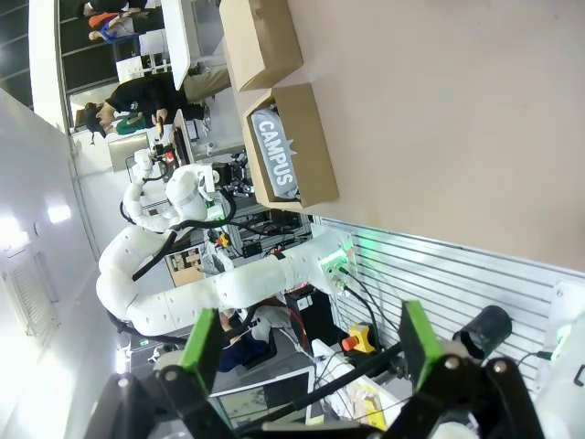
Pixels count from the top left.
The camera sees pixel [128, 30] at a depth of 3.87 m.
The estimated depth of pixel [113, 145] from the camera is 5.29 m.
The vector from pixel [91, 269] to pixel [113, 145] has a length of 2.29 m.
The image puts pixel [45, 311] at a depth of 2.39 m.
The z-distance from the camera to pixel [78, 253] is 4.09 m.
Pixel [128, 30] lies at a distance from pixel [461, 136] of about 5.22 m.
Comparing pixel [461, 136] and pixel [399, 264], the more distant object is pixel [399, 264].
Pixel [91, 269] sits 4.50 m from the camera.
